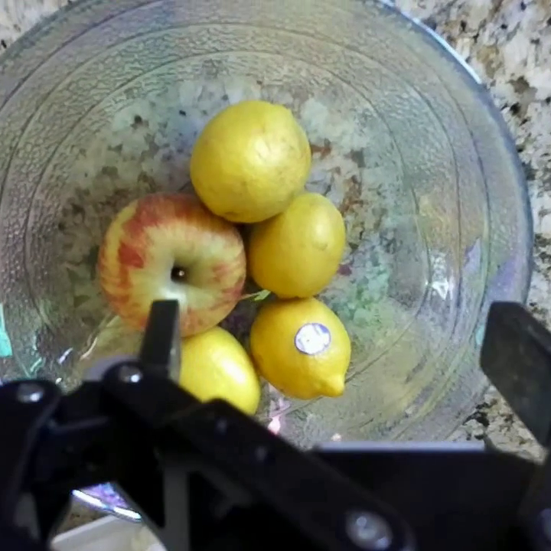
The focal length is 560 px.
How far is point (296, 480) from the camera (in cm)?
7.9
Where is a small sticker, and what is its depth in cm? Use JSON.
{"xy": [311, 338], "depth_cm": 31.9}
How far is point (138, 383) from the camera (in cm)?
11.2
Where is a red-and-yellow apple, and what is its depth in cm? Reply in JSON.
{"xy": [170, 256], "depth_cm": 29.0}
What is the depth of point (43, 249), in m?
0.356
